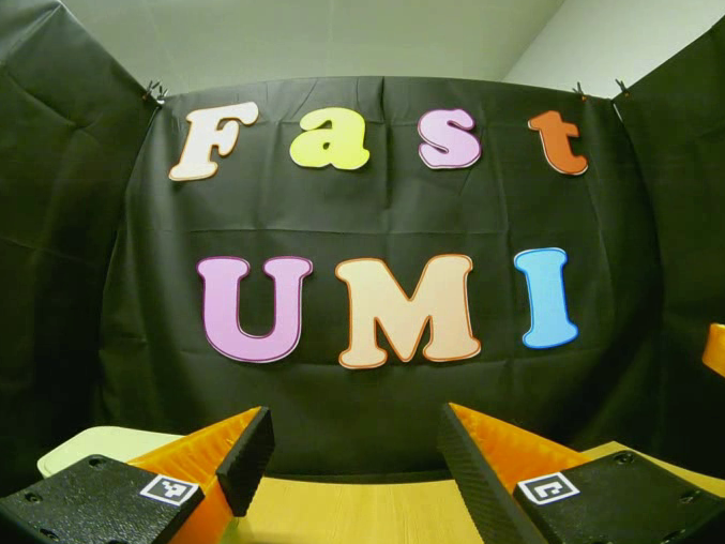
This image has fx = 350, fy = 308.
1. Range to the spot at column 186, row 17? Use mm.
1227
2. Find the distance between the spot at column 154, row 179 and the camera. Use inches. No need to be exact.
34
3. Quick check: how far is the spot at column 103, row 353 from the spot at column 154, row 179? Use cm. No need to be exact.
63
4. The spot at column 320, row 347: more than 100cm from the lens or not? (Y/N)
N
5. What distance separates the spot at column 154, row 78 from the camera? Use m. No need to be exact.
1.72
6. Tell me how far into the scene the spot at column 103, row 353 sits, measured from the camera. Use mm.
760
